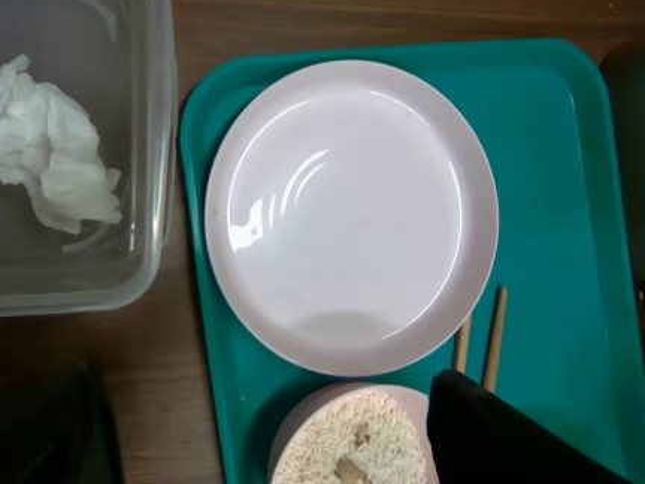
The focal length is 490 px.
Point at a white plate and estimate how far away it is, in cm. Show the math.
Pixel: (354, 205)
Endpoints: (351, 61), (351, 375)
Apparent span = 375 - 61 = 314 px
Physical span ≈ 18.5 cm
Depth = focal length · physical span / apparent span = 490 · 18.5 / 314 = 28.9 cm
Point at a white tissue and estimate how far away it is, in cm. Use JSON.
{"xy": [21, 139], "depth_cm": 22.6}
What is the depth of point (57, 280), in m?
0.261
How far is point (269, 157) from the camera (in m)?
0.289
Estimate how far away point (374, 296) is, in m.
0.304
